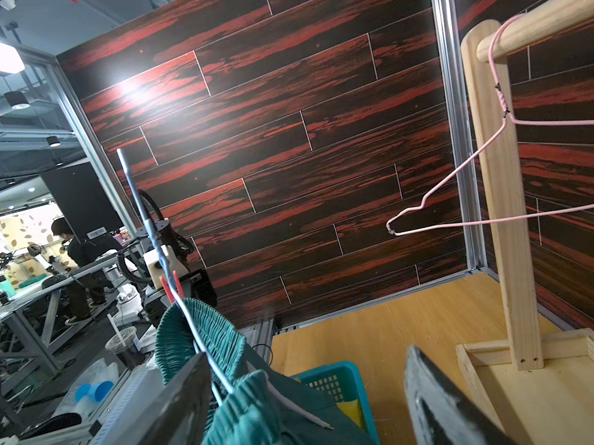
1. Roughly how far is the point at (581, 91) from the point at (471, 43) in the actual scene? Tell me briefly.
22 cm or so.
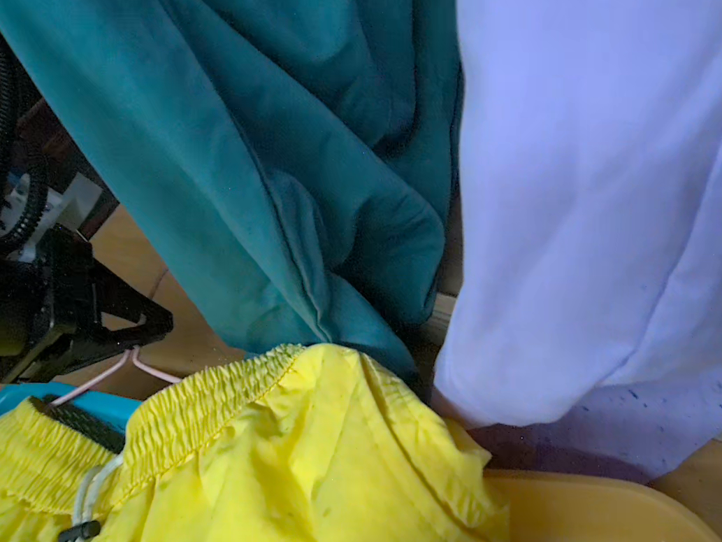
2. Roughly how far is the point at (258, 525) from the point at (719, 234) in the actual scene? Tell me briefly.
19 cm or so.
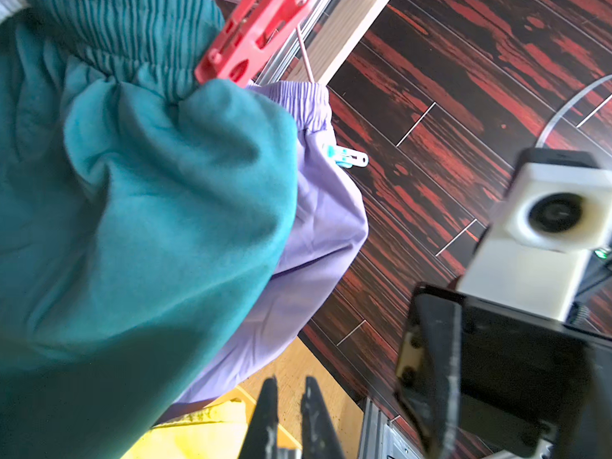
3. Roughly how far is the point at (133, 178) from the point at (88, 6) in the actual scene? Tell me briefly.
7 cm or so.
